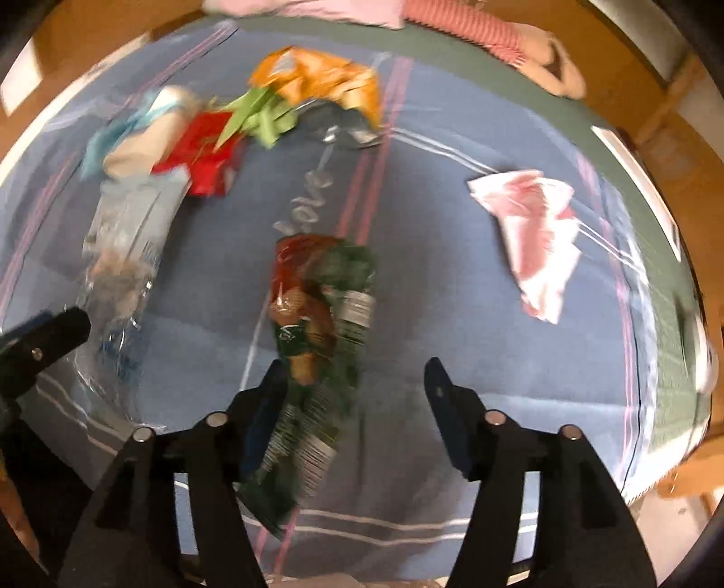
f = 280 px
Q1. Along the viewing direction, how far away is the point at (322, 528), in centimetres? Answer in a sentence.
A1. The range from the camera to the point at (322, 528) is 11.0 cm.

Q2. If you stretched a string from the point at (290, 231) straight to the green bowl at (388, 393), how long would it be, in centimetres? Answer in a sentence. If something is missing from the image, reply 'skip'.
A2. skip

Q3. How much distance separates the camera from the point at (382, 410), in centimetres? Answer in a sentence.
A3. The point at (382, 410) appears at a camera distance of 14.2 cm.

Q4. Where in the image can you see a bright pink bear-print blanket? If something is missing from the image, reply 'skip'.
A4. skip

